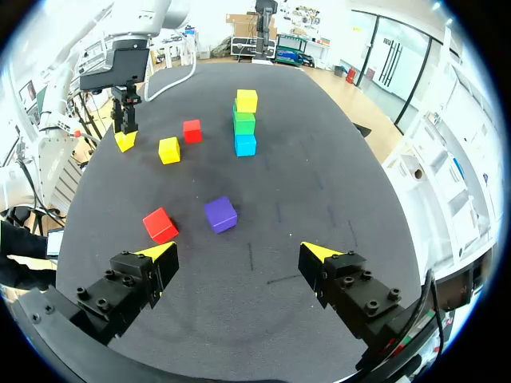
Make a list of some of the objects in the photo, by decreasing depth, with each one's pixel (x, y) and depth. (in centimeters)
red cube: [192, 132], 27.5 cm
yellow cube: [124, 142], 26.3 cm
blue cube: [245, 145], 26.1 cm
green cube: [244, 124], 24.8 cm
yellow cube: [169, 148], 24.1 cm
yellow cube: [247, 101], 23.7 cm
purple cube: [221, 215], 18.6 cm
red cube: [158, 224], 17.3 cm

